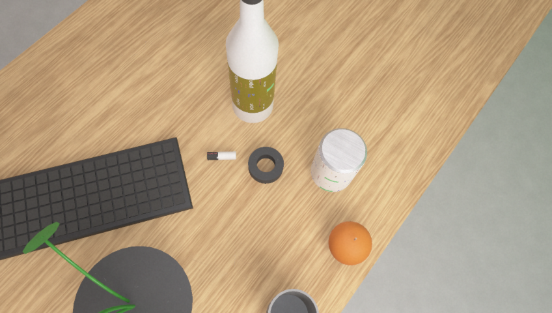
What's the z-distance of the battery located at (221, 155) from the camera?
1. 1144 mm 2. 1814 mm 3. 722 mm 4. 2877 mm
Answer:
3
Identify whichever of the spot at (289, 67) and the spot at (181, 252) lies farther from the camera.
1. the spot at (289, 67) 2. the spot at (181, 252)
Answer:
1
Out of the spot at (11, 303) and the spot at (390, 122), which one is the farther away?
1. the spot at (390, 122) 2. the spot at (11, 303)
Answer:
1
